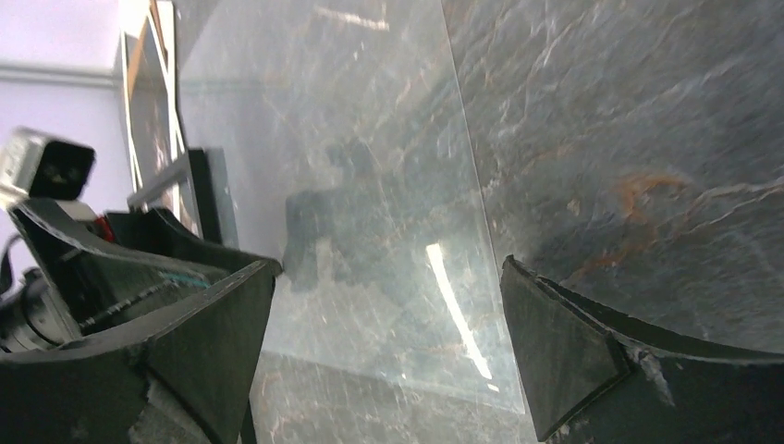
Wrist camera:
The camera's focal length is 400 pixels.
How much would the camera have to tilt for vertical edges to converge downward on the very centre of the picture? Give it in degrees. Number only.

49

